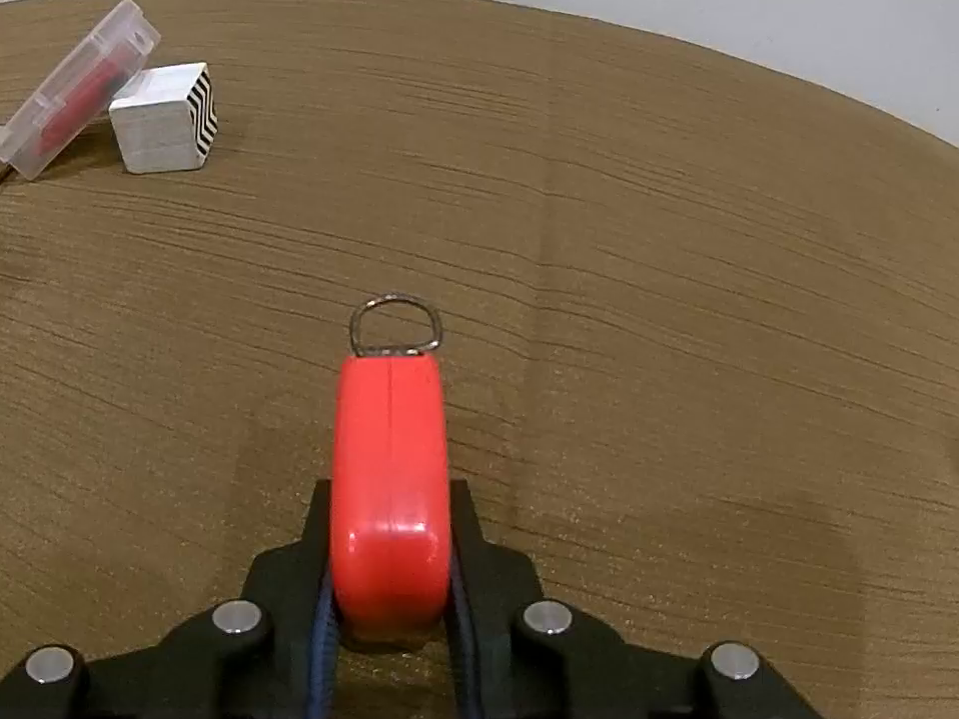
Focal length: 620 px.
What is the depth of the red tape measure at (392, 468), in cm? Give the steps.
Physical span ≈ 1.8 cm
Edges: (332, 468), (446, 468)
Apparent span = 446 − 332 = 114 px
Depth = focal length × physical span ÷ apparent span = 620 × 1.8 ÷ 114 = 9.8 cm
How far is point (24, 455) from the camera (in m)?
0.139
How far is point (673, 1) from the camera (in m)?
0.306
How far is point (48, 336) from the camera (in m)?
0.165
